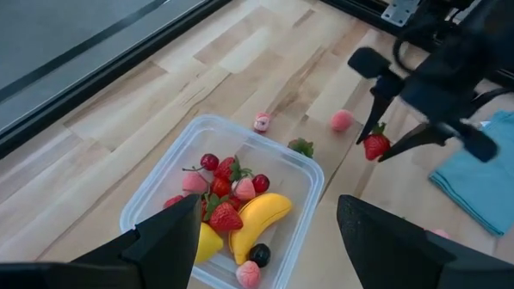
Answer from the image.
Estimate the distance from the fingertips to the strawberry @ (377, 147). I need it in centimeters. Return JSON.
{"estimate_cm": 30.4}
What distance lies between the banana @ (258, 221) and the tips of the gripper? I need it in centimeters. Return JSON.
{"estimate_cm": 25.5}
